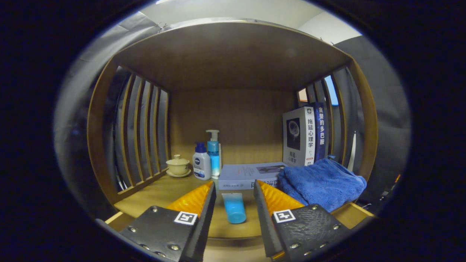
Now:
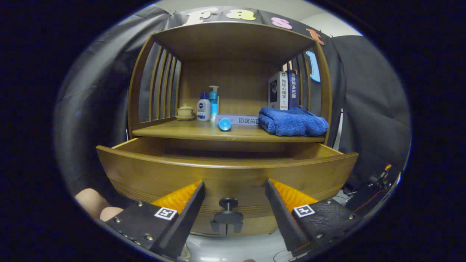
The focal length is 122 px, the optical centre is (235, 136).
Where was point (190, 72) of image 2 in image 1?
[180, 107]
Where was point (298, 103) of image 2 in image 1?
[326, 152]
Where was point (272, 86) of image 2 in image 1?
[290, 125]
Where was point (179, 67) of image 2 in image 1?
[165, 101]
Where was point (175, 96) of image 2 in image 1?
[164, 142]
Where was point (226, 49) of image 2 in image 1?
[225, 73]
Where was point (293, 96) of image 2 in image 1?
[322, 142]
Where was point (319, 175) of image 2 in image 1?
out of view
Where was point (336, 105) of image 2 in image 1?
[350, 129]
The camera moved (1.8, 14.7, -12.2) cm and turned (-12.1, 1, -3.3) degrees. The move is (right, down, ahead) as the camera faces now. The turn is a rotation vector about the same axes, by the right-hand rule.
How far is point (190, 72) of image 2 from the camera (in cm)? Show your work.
Match in image 1: (180, 107)
Lens distortion: too large to triangulate
Depth by eye: about 52.3 cm
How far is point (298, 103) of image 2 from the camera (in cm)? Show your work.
Match in image 1: (326, 152)
Lens distortion: too large to triangulate
Depth by eye: about 41.1 cm
